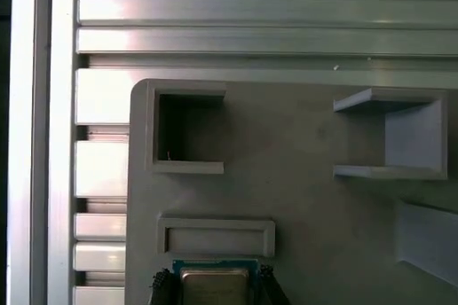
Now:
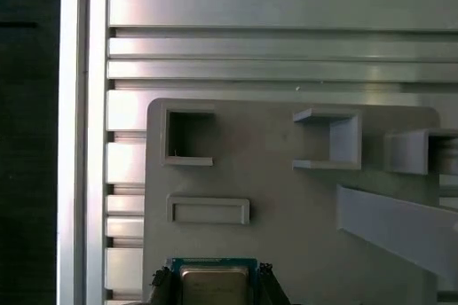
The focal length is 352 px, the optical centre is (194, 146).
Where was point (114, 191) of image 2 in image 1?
[86, 208]
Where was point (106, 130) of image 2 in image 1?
[74, 124]
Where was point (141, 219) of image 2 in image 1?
[123, 247]
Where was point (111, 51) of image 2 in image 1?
[82, 16]
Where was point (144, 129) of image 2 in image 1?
[126, 122]
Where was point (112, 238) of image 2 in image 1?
[84, 273]
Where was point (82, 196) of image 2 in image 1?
[42, 214]
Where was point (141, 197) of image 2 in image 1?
[123, 216]
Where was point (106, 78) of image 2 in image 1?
[75, 52]
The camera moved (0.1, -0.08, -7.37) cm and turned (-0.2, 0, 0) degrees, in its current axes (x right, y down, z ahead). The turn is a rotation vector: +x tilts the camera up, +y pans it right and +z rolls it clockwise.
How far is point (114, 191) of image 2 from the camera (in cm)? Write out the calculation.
In image 1: (86, 208)
Lens distortion: small
Without the rotation = (86, 208) rotated by (0.2, 0, 0) degrees = (86, 207)
Disparity in x = 86 - 114 = -28 px
Pixels from centre = 86 - 194 = -108 px
Depth = (focal length * move right - pixels from centre * move ahead) / disparity = (352 * 0.1 - (-108) * (-7.37)) / (-28) = (35.2 - 795.96) / (-28) = -760.76 / (-28) = 27.2 cm
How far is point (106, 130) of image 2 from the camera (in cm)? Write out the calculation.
In image 1: (74, 124)
Lens distortion: small
Without the rotation = (74, 124) rotated by (0.2, 0, 0) degrees = (74, 123)
Disparity in x = 74 - 106 = -32 px
Pixels from centre = 74 - 194 = -120 px
Depth = (focal length * move right - pixels from centre * move ahead) / disparity = (352 * 0.1 - (-120) * (-7.37)) / (-32) = (35.2 - 884.4) / (-32) = -849.2 / (-32) = 26.5 cm
